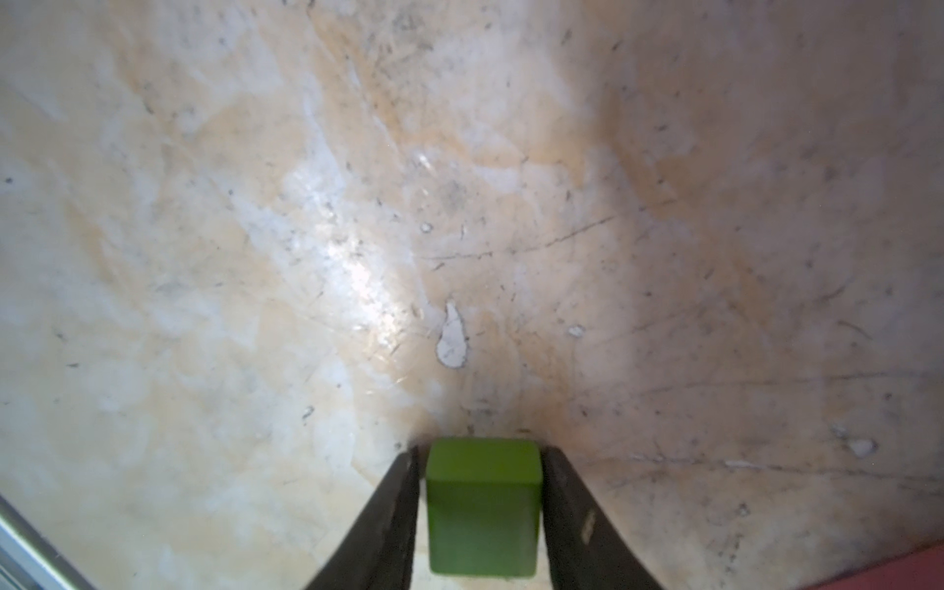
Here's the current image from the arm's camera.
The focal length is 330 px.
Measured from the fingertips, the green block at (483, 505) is 1.0 centimetres away.
